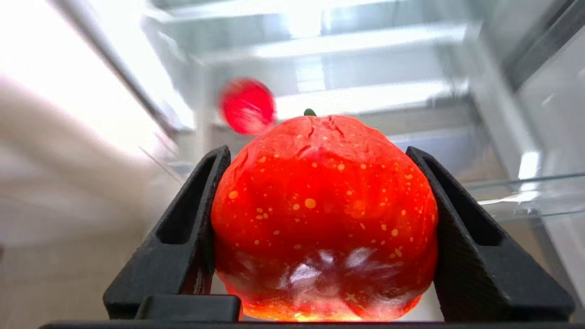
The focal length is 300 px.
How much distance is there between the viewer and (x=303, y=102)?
0.533 metres

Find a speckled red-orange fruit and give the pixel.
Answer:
(321, 214)

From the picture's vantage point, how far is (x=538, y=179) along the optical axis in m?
0.416

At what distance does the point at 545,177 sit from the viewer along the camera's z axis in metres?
0.404

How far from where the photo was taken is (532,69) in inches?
15.60

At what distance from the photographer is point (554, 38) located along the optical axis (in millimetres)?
358
